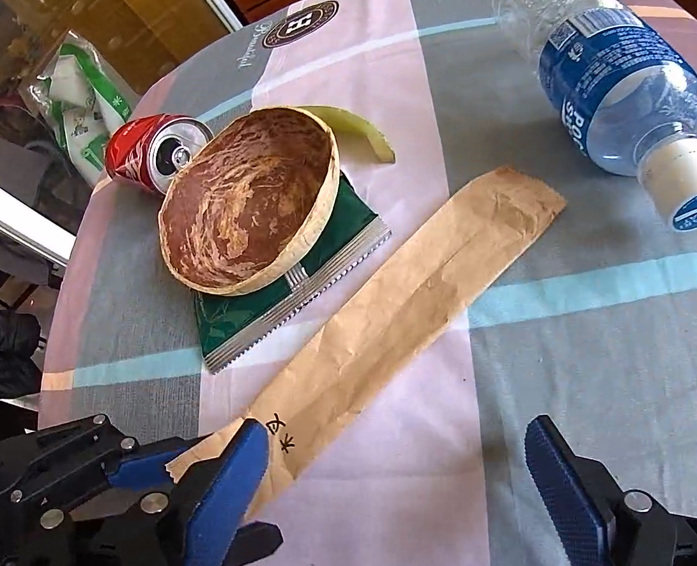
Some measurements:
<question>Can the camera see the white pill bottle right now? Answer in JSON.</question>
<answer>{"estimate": false}</answer>
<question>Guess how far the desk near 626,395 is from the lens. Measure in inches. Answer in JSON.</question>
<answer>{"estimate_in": 4.2}</answer>
